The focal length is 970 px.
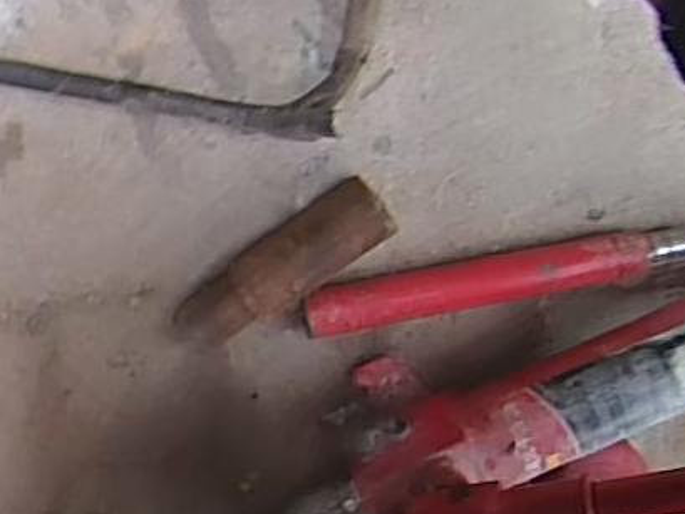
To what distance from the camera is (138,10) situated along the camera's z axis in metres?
0.532

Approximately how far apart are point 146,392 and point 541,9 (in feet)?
1.082

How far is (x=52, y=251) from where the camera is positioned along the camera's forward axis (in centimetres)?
57.0

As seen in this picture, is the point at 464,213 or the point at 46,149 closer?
the point at 46,149

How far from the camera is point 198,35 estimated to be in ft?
1.783

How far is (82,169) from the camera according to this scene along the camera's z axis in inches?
21.92

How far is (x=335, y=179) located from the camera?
0.584m

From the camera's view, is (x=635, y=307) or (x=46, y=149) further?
(x=635, y=307)

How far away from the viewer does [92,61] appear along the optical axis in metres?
0.537

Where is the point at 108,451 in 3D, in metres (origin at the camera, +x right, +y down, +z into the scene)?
(-0.145, 0.120, 0.591)

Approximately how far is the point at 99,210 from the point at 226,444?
166 mm

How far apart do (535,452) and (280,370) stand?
16.0cm

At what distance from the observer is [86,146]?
55.2 centimetres

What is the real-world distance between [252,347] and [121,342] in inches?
3.16

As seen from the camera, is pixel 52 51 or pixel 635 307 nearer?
pixel 52 51

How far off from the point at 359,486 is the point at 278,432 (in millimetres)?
75

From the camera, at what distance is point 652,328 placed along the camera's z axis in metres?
0.583

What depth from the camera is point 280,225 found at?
0.578 m

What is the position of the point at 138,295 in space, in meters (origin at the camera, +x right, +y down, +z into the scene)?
(-0.124, 0.023, 0.584)

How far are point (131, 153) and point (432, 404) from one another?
230 mm

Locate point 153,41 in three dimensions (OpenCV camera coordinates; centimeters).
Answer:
(-10.6, -12.1, 54.0)
